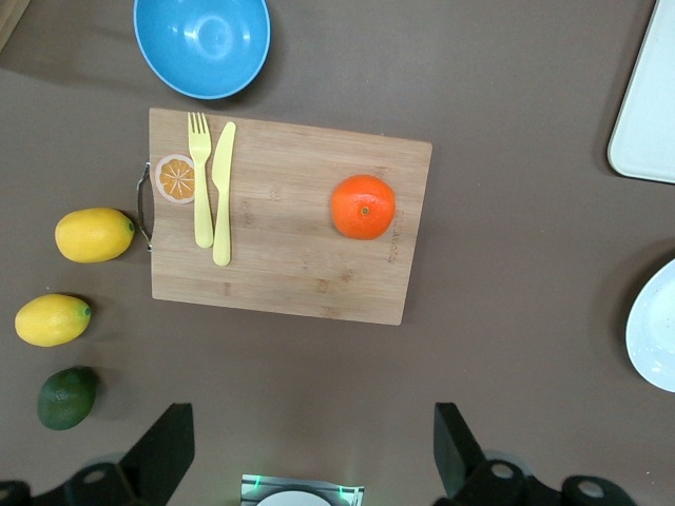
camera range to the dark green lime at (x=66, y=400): 0.524 m.
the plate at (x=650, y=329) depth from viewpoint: 0.562 m.
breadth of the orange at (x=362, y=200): 0.070 m.
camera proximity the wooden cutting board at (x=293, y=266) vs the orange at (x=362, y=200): The orange.
